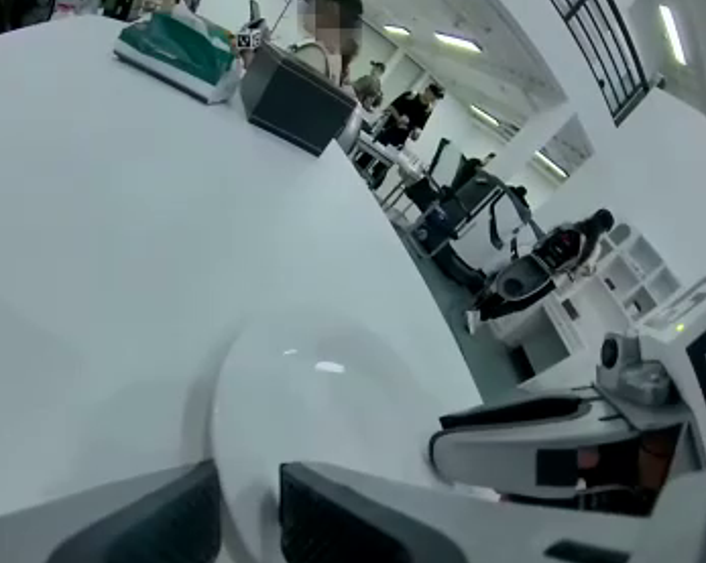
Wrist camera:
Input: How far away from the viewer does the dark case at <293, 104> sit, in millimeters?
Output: roughly 392 mm
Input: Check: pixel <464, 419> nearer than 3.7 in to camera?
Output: no
